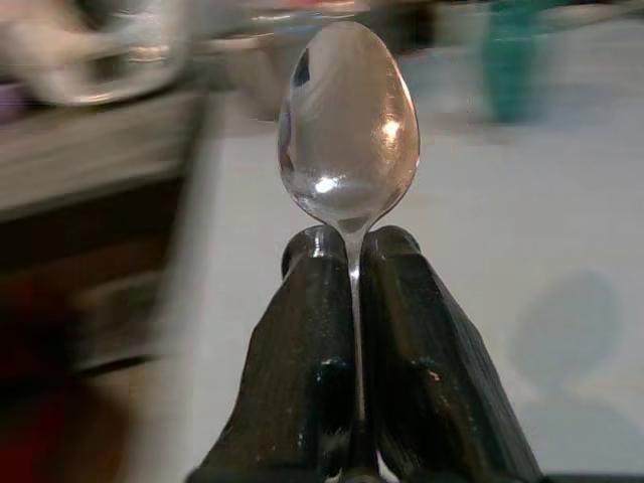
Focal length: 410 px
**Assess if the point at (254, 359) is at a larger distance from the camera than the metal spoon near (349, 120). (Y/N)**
N.

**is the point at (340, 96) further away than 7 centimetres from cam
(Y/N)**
Y.

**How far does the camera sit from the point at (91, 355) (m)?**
Approximately 0.971 metres.

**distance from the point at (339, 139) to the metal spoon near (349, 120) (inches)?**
Approximately 0.3 inches.

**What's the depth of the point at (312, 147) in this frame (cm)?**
Approximately 11.8 centimetres.

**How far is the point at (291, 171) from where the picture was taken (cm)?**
Approximately 11.9 centimetres.

